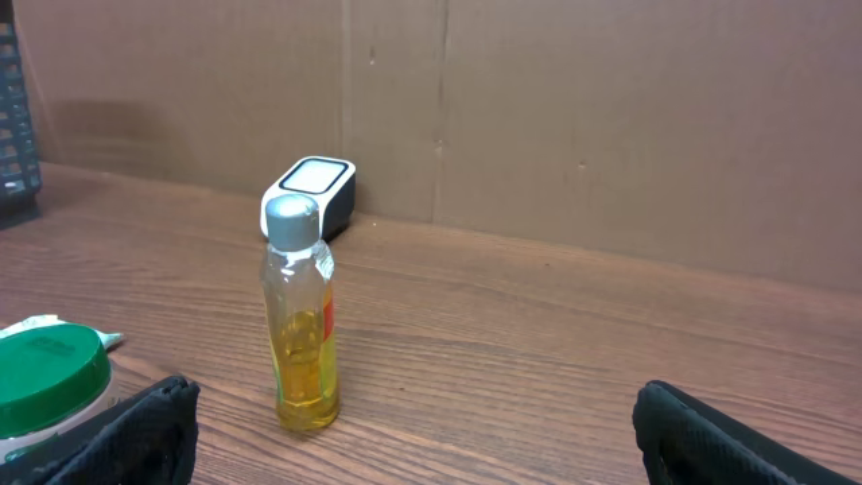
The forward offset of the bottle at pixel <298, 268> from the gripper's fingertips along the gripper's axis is 160 mm.
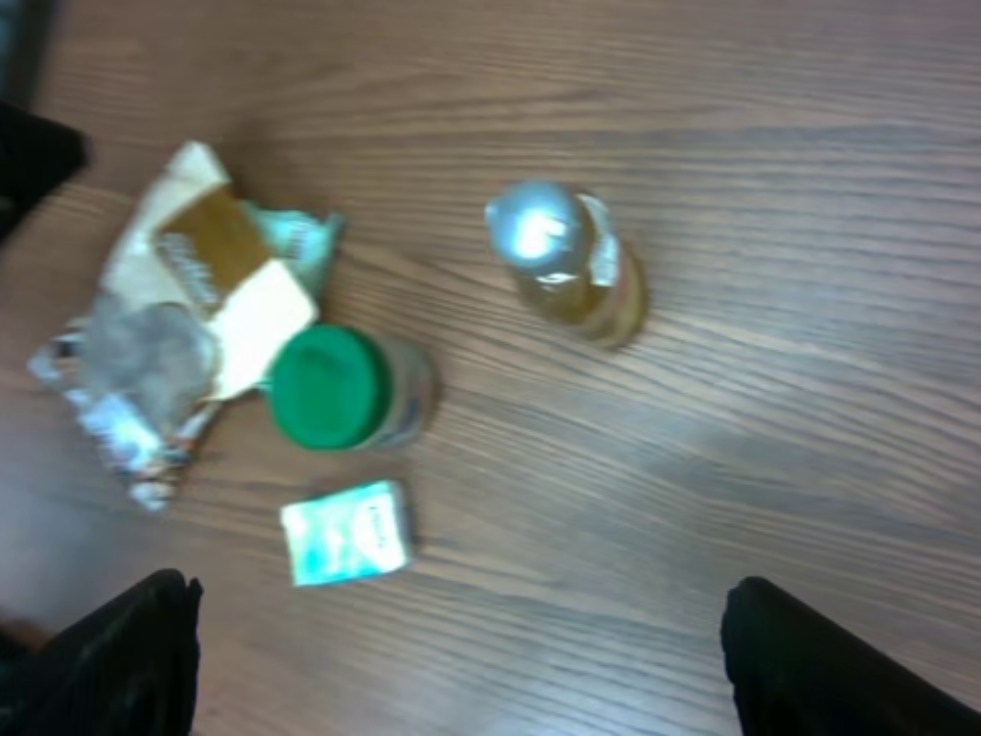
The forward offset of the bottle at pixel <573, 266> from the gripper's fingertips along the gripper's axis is 162 mm.
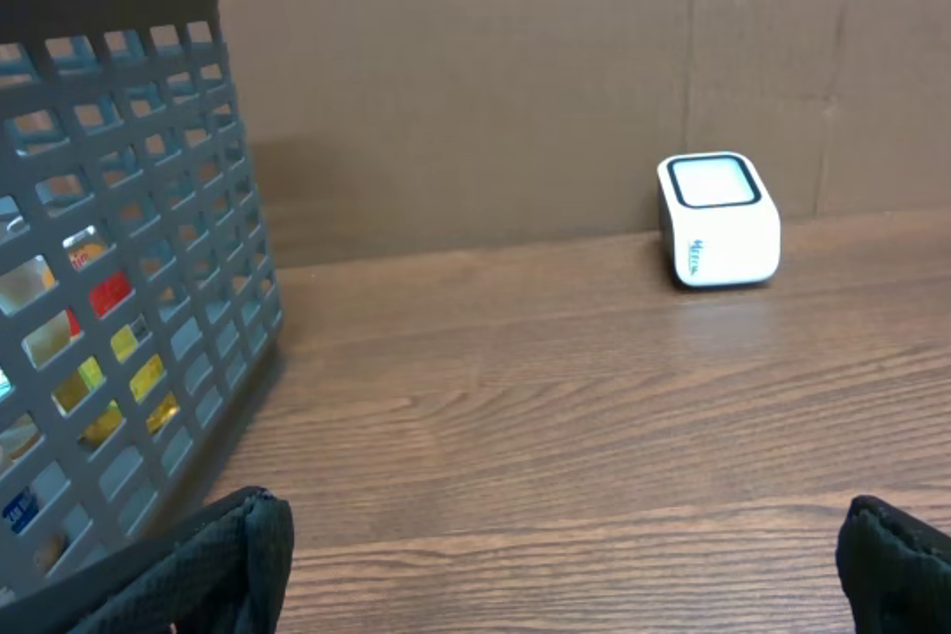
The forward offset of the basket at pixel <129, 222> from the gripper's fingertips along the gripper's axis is 178 mm.
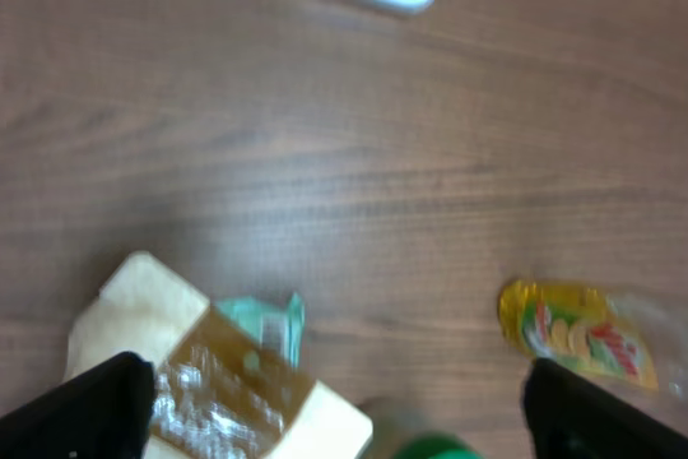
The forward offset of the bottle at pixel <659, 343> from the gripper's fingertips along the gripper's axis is 218 mm.
